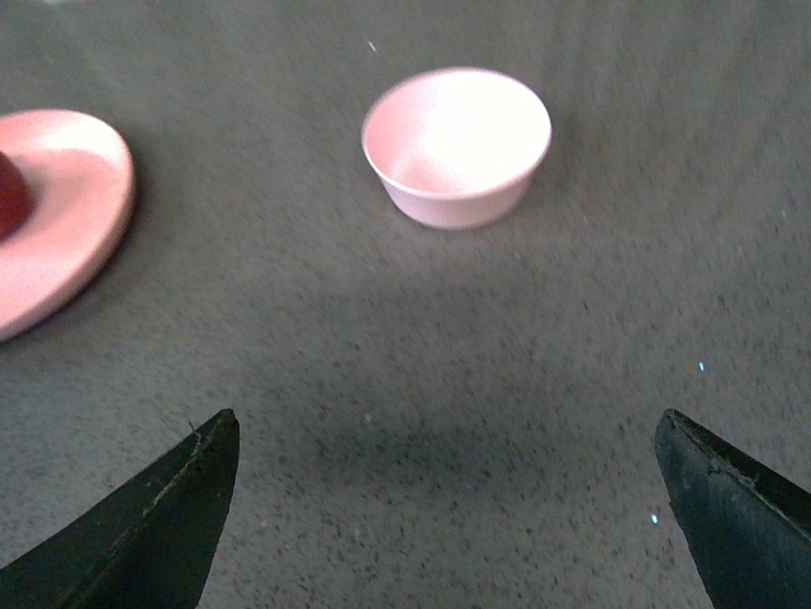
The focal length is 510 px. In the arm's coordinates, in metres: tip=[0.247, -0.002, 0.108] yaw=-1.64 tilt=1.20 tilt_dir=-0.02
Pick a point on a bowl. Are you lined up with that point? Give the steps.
Bowl: pixel (454, 138)
Spot straight below the gripper: (465, 584)
Offset right in the picture ~ 0.011 m (measured parallel to the ground, though from here the point appears left of the landing spot)
Offset up in the picture ~ 0.293 m
Picture right, in the arm's axes = (cos(yaw), sin(yaw)) = (cos(-1.64), sin(-1.64)) = (-0.069, -0.998)
Picture up, in the arm's axes = (-sin(yaw), cos(yaw)) = (0.998, -0.069)
Move = offset right * picture right + offset up * picture up = 0.011 * (-0.069, -0.998) + 0.293 * (0.998, -0.069) = (0.292, -0.031) m
Target = tip + move = (0.247, -0.002) + (0.292, -0.031) = (0.539, -0.033) m
Length of the move = sqrt(0.292**2 + (-0.031)**2) = 0.294 m
Lined up (within 0.02 m)? 0.294 >= 0.02, so no
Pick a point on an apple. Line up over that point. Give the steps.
Apple: pixel (15, 196)
Spot straight below the gripper: (465, 584)
Offset right in the picture ~ -0.316 m
Offset up in the picture ~ 0.250 m
Picture right, in the arm's axes = (cos(yaw), sin(yaw)) = (cos(-1.64), sin(-1.64)) = (-0.069, -0.998)
Picture up, in the arm's axes = (-sin(yaw), cos(yaw)) = (0.998, -0.069)
Move = offset right * picture right + offset up * picture up = -0.316 * (-0.069, -0.998) + 0.250 * (0.998, -0.069) = (0.271, 0.298) m
Target = tip + move = (0.247, -0.002) + (0.271, 0.298) = (0.518, 0.296) m
Length of the move = sqrt(0.271**2 + 0.298**2) = 0.403 m
Lined up already (within 0.02 m)? 0.403 >= 0.02, so no
